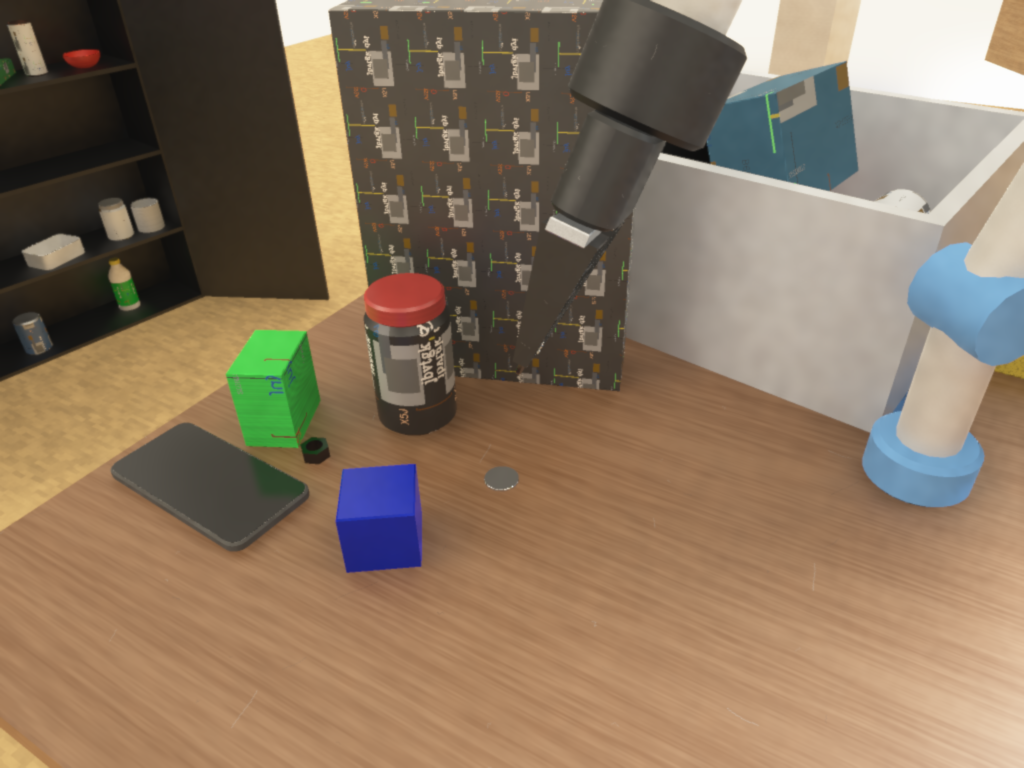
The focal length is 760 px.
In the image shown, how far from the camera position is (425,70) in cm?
51.4

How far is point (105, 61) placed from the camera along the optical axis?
221.1 cm

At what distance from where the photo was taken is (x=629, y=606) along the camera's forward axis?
45.6cm

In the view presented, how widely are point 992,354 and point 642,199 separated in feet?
0.93

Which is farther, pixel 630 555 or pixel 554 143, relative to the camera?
pixel 554 143

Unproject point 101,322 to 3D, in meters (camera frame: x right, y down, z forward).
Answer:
(-1.331, -0.199, 2.476)

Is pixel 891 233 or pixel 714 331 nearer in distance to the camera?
pixel 891 233

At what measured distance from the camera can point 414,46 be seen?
0.51 meters

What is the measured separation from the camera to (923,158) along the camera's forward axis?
2.413ft

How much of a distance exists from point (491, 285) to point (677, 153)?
0.907ft

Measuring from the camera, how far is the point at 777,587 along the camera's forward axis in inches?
18.31

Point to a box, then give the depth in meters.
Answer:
(476, 170), 0.547 meters

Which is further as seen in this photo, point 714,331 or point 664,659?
point 714,331

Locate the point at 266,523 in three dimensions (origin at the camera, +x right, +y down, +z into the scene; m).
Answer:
(-0.163, 0.093, 0.508)

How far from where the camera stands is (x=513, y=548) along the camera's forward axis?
0.49 m

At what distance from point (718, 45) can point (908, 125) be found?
1.751 ft

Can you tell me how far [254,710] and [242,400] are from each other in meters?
0.23

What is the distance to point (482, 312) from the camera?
2.017 feet
